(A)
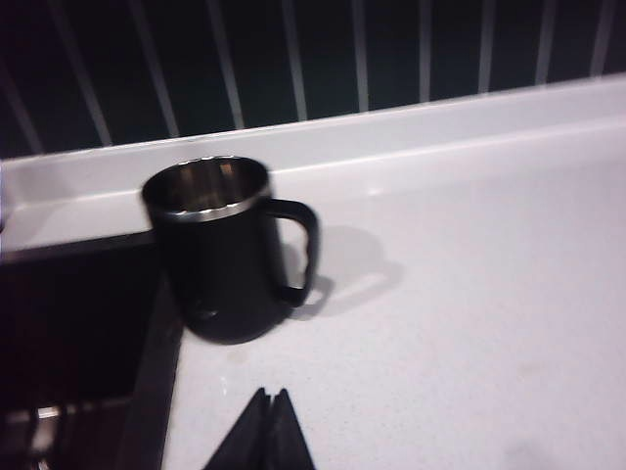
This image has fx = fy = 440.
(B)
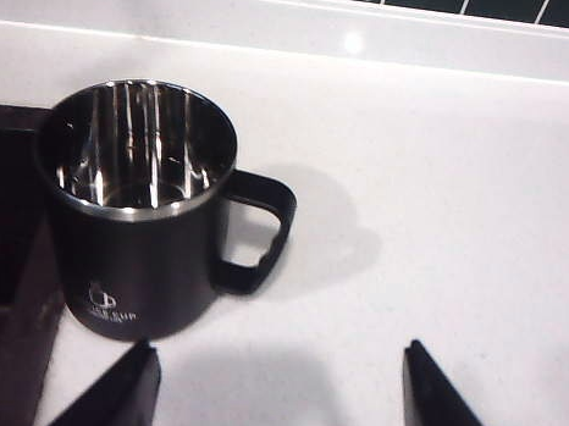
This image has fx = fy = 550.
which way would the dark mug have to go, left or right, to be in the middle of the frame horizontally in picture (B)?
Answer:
right
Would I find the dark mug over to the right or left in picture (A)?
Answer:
left
